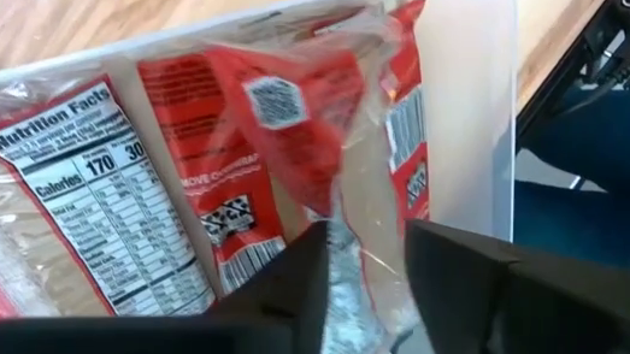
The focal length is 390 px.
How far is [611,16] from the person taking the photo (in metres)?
0.245

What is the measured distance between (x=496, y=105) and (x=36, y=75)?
0.808 feet

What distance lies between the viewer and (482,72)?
9.51 inches

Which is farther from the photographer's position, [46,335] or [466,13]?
[466,13]

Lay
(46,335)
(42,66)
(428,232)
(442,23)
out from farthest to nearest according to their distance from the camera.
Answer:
(442,23), (42,66), (428,232), (46,335)

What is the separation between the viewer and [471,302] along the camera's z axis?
0.221 ft

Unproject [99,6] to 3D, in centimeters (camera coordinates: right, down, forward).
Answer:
(-7.9, -6.2, 14.4)

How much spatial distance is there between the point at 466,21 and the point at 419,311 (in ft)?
0.626

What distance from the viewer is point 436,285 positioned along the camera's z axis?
81 mm

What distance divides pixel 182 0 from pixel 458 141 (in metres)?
0.182

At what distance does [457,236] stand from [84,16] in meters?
0.147

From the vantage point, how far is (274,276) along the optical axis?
7.2cm

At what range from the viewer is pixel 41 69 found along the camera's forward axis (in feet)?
0.444

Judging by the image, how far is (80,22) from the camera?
0.143 meters

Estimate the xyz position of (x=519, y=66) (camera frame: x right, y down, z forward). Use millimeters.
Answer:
(135, -73, 250)

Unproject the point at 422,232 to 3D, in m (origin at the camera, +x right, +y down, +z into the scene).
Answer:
(0.026, 0.013, 0.093)

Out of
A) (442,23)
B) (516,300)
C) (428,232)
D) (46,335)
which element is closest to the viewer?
(46,335)

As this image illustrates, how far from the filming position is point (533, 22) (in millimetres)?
242

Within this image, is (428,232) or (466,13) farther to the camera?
(466,13)

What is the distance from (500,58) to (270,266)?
0.740 feet

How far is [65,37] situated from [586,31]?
0.297m

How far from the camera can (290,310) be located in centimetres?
6.1

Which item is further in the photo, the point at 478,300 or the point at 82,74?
the point at 82,74
